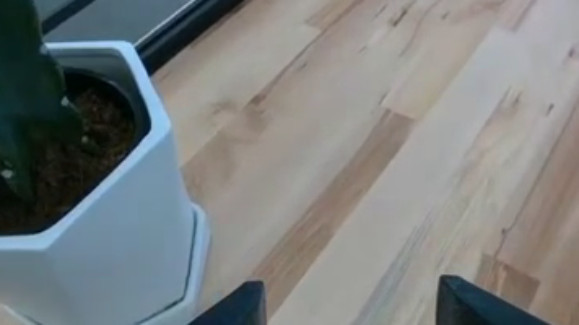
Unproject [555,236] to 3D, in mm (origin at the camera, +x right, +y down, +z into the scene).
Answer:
(186, 52, 360)

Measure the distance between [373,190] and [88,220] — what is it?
0.226 metres

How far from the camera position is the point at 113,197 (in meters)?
0.228

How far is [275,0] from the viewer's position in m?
0.552

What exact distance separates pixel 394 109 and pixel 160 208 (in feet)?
0.805

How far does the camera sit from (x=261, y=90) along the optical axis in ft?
1.534

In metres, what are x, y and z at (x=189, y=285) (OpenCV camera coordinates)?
(-0.064, 0.079, 0.334)

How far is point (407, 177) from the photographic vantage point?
39.8 centimetres

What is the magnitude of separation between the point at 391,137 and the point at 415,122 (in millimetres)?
27

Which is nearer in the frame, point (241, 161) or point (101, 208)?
point (101, 208)

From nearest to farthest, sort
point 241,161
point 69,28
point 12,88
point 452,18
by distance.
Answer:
1. point 12,88
2. point 241,161
3. point 452,18
4. point 69,28

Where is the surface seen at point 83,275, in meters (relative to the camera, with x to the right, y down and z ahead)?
(-0.093, 0.051, 0.235)

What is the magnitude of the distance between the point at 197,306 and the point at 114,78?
0.498ft

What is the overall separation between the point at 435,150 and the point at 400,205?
2.43 inches

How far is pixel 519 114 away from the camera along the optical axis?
43.6cm

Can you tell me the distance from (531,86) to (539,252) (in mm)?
168

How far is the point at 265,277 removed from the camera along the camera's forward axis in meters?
0.350

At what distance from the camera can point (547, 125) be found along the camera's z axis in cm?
42.7

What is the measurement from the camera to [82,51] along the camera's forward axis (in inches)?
11.23

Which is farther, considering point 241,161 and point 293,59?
point 293,59

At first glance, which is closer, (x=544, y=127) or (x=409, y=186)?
(x=409, y=186)

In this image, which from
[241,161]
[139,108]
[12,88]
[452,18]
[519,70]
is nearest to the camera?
[12,88]

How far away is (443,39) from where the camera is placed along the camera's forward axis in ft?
1.646
